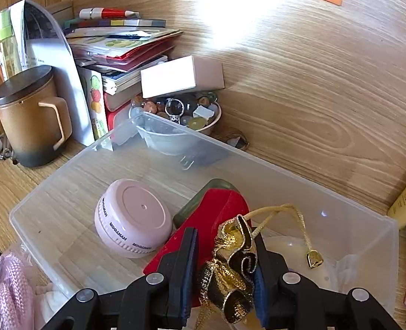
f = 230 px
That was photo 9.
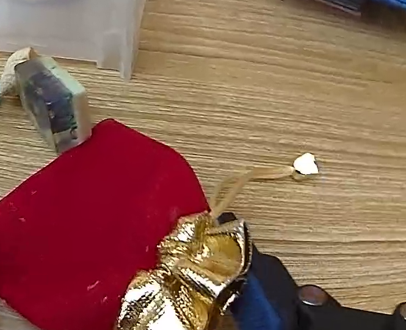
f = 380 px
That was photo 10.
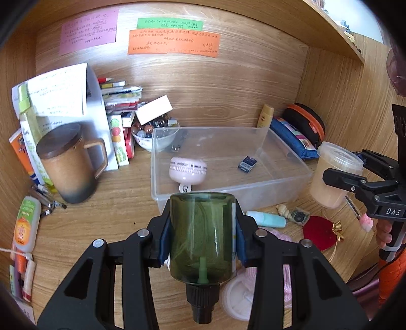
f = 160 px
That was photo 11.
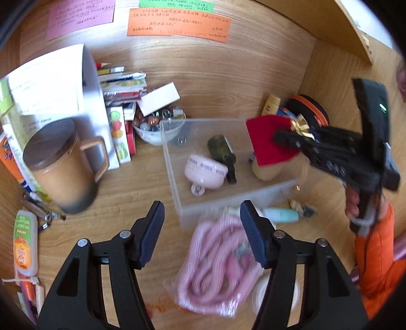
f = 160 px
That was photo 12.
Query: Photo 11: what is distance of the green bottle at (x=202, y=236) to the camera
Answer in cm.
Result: The scene depth at the green bottle at (x=202, y=236) is 7.5cm.
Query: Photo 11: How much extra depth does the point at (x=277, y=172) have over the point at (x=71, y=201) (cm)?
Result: Relative to the point at (x=71, y=201), the point at (x=277, y=172) is further back by 12.6cm.
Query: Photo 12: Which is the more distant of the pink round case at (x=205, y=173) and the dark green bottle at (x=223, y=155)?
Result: Of the pair the pink round case at (x=205, y=173) and the dark green bottle at (x=223, y=155), the one farther out is the dark green bottle.
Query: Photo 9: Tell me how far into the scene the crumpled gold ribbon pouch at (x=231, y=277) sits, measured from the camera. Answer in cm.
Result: The camera is separated from the crumpled gold ribbon pouch at (x=231, y=277) by 8.6cm.
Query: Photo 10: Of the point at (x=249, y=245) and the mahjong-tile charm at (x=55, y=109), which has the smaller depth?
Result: Out of the point at (x=249, y=245) and the mahjong-tile charm at (x=55, y=109), closest to the camera is the point at (x=249, y=245).
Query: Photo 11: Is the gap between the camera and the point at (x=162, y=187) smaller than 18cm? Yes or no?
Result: No.
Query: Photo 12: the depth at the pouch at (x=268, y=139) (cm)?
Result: The picture puts the pouch at (x=268, y=139) at a depth of 19.8cm.
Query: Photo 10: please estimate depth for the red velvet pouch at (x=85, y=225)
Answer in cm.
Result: From where the picture was taken, the red velvet pouch at (x=85, y=225) is about 11.2cm away.
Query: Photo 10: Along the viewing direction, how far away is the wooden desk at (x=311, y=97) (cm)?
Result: Relative to the camera, the wooden desk at (x=311, y=97) sits at a depth of 19.6cm.
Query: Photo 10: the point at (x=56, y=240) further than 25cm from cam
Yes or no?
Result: No.
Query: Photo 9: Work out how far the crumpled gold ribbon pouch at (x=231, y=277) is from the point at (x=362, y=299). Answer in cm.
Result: As the crow flies, the crumpled gold ribbon pouch at (x=231, y=277) to the point at (x=362, y=299) is 5.3cm.
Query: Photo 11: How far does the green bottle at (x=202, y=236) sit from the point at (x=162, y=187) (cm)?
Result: As the crow flies, the point at (x=162, y=187) to the green bottle at (x=202, y=236) is 20.6cm.
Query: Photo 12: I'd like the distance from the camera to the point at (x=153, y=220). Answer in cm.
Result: Measured from the camera, the point at (x=153, y=220) is 8.7cm away.
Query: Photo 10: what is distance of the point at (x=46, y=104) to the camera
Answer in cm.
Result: The estimated depth of the point at (x=46, y=104) from the camera is 12.8cm.
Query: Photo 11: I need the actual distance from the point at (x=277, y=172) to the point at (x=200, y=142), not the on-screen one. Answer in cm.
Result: The point at (x=277, y=172) and the point at (x=200, y=142) sit about 18.2cm from each other.
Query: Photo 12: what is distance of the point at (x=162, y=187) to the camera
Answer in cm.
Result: The point at (x=162, y=187) sits 24.3cm from the camera.
